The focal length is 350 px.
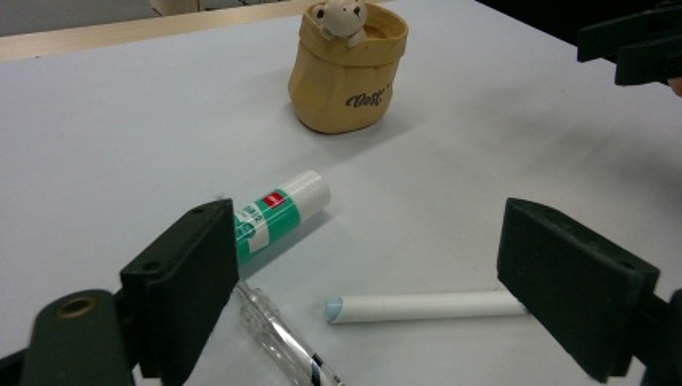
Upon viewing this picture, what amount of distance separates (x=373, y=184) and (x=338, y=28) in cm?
10.4

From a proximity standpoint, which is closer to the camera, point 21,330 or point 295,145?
point 21,330

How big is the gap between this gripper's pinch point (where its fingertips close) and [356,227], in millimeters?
107

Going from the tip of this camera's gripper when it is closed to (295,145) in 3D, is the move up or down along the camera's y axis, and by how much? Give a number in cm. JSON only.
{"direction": "up", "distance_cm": 4.4}

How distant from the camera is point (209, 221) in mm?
83

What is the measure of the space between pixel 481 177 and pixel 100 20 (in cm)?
211.1

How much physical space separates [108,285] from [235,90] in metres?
0.19

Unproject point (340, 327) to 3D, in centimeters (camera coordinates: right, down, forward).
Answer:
(0.0, 6.7, 17.4)

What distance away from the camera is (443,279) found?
20.2cm

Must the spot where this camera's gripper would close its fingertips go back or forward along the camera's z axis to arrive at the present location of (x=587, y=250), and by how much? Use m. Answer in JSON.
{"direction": "back", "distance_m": 0.044}

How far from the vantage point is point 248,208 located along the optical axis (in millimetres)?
187

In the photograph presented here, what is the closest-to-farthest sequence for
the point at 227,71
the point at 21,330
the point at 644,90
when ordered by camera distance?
1. the point at 21,330
2. the point at 227,71
3. the point at 644,90

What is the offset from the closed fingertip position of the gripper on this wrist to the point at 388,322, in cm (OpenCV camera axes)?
(1.5, 5.9, 6.6)

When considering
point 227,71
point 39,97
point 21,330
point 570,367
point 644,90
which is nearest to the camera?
point 21,330

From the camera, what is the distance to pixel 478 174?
0.27m

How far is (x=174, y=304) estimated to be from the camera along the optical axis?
0.07 m

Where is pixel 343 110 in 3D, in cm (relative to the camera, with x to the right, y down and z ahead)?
(0.2, -6.2, 25.9)

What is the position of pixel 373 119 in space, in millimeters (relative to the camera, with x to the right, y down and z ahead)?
(27, -60, 285)

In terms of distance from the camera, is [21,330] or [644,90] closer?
[21,330]

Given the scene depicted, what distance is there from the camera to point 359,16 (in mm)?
211

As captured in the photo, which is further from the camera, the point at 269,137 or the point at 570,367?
the point at 269,137

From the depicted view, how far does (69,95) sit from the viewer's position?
267 millimetres

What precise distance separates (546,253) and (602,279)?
0.01m

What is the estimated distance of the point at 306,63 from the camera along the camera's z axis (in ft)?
0.83

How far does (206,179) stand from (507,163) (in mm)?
234

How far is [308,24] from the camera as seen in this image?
23.4 cm

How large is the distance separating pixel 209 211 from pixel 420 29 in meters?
0.46
